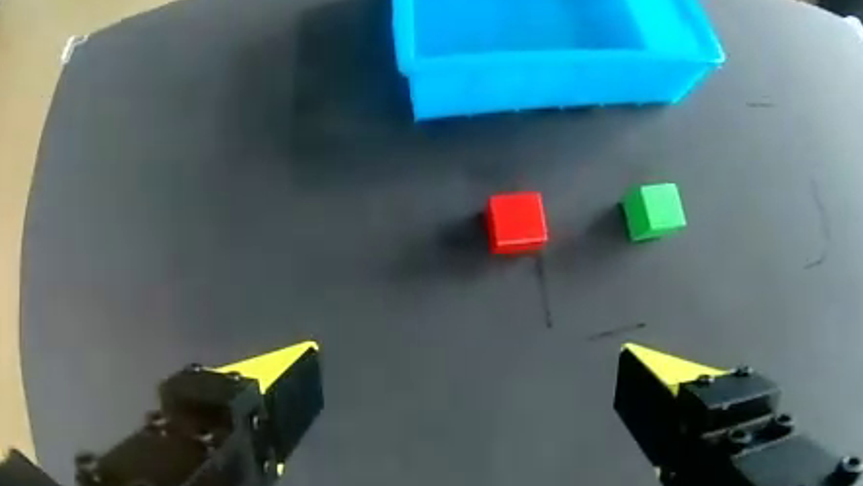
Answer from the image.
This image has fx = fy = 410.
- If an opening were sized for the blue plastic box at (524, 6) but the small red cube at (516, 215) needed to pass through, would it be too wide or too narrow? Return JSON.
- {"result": "too wide"}
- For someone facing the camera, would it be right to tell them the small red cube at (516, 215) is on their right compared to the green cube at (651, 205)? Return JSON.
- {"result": "yes"}
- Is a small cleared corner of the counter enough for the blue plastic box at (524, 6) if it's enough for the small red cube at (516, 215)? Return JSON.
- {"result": "no"}
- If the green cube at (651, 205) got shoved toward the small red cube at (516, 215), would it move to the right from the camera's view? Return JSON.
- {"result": "no"}
